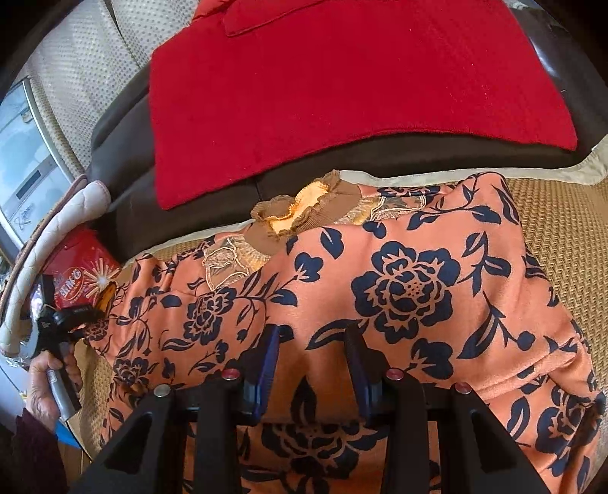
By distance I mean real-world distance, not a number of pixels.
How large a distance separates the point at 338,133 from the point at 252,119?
0.460ft

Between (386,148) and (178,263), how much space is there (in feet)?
1.141

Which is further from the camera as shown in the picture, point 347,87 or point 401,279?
point 347,87

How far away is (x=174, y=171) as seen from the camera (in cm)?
37.7

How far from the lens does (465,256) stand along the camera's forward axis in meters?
0.138

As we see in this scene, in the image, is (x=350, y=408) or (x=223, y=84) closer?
(x=350, y=408)

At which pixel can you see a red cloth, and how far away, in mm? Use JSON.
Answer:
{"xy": [342, 95], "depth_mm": 267}

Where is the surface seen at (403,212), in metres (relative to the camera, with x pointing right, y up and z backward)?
(0.094, 0.052, -0.211)

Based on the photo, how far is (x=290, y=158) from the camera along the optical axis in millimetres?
322

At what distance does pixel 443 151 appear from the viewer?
0.264 meters

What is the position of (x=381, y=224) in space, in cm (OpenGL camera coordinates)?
(6.4, 3.5, -19.3)

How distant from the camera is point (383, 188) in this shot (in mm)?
246

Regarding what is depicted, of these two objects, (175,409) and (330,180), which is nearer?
(175,409)

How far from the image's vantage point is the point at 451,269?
140mm

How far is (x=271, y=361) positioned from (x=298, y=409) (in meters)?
0.044

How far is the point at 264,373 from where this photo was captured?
0.087 meters

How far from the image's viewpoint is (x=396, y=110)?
255mm

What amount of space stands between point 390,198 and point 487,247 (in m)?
0.124
